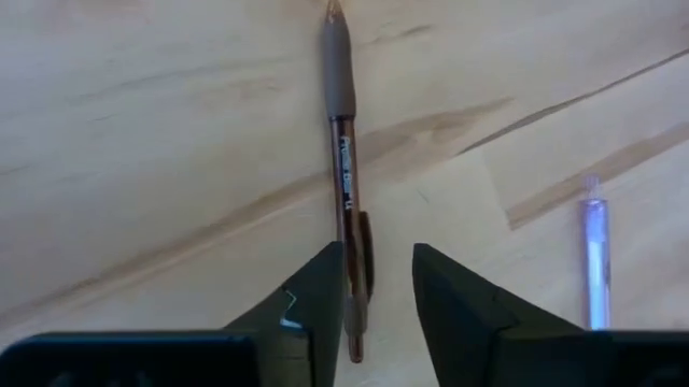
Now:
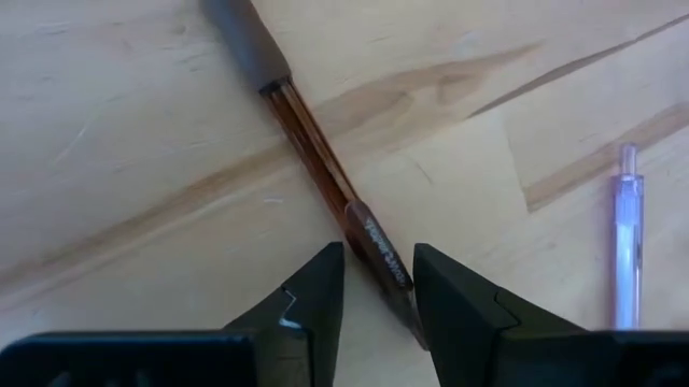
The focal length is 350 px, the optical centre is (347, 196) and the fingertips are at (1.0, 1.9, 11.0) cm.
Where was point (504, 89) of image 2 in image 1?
[486, 132]
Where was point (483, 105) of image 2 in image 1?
[470, 145]
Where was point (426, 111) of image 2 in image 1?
[426, 149]
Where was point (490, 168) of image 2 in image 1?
[476, 193]
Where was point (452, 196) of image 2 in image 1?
[446, 215]
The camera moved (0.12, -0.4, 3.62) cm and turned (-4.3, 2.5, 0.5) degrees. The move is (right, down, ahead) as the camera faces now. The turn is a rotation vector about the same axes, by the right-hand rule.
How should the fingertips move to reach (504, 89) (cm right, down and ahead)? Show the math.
In image 1: (486, 132)
Lens distortion: small
With the camera's turn undone = (486, 132) rotated by (4.3, -2.5, -0.5) degrees = (470, 105)
Disparity in x = 470 − 504 = -34 px
Pixels from centre = 470 − 347 = 123 px
Depth = (focal length × move right − pixels from centre × move ahead) ÷ disparity = (350 × 0.12 − 123 × 3.62) ÷ (-34) = (42 − 445.26) ÷ (-34) = -403.26 ÷ (-34) = 11.9 cm
Right of the camera = (x − centre x) × depth ÷ focal length = (504 − 347) × 11.9 ÷ 350 = 5.3 cm
Down from the camera = (y − centre y) × depth ÷ focal length = (89 − 196) × 11.9 ÷ 350 = -3.6 cm
Offset = (right, down, depth) − fingertips = (5.3, -3.6, 11.9) − (1.0, 1.9, 11.0) = (4.3, -5.5, 0.9) cm
Between the fingers? no
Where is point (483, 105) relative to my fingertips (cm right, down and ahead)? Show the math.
In image 1: (470, 145)
Lens distortion: small
With the camera's turn undone = (470, 145) rotated by (4.3, -2.5, -0.5) degrees = (454, 118)
Disparity in x = 454 − 483 = -29 px
Pixels from centre = 454 − 347 = 107 px
Depth = (focal length × move right − pixels from centre × move ahead) ÷ disparity = (350 × 0.12 − 107 × 3.62) ÷ (-29) = (42 − 387.34) ÷ (-29) = -345.34 ÷ (-29) = 11.9 cm
Right of the camera = (x − centre x) × depth ÷ focal length = (483 − 347) × 11.9 ÷ 350 = 4.6 cm
Down from the camera = (y − centre y) × depth ÷ focal length = (105 − 196) × 11.9 ÷ 350 = -3.1 cm
Offset = (right, down, depth) − fingertips = (4.6, -3.1, 11.9) − (1.0, 1.9, 11.0) = (3.6, -5.0, 0.9) cm
Between the fingers? no
